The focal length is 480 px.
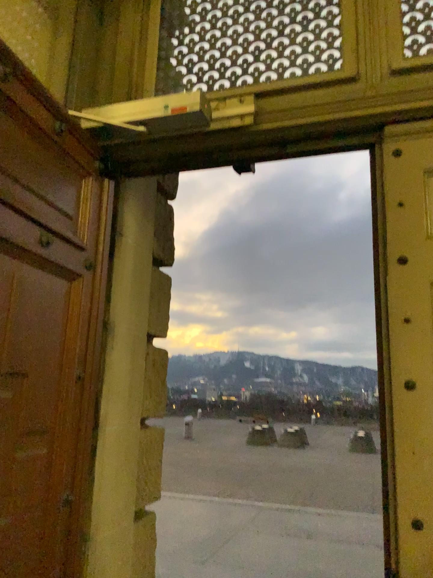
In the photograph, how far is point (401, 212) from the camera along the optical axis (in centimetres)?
210

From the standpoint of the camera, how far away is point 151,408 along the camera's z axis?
117 inches

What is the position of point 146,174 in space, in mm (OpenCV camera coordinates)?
(-389, -613, 2705)

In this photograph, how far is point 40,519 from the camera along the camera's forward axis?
1887mm

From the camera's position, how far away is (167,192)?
3.27 meters

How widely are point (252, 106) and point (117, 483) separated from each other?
205 cm

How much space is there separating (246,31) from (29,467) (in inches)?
93.5

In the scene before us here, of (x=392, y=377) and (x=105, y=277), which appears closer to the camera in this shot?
(x=392, y=377)

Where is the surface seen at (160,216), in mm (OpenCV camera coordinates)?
(-373, -444, 3227)

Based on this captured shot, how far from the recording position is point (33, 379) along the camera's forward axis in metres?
1.86

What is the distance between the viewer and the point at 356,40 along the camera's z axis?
2.36 m

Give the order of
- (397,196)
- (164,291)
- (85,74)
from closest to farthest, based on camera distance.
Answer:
(397,196) < (85,74) < (164,291)

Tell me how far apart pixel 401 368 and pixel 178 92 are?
183 centimetres

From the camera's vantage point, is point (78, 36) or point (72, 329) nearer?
point (72, 329)

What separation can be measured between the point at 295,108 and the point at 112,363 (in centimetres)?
157

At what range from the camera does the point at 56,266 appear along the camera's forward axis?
2.01 metres

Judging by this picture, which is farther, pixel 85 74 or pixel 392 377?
pixel 85 74

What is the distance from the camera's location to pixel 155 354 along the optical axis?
3.10 m

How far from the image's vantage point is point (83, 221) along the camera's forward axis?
2268 mm

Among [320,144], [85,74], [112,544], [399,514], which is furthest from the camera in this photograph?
[85,74]

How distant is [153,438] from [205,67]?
2204mm

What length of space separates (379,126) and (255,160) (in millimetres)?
621

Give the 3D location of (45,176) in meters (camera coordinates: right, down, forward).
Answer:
(-0.69, -0.43, 1.95)
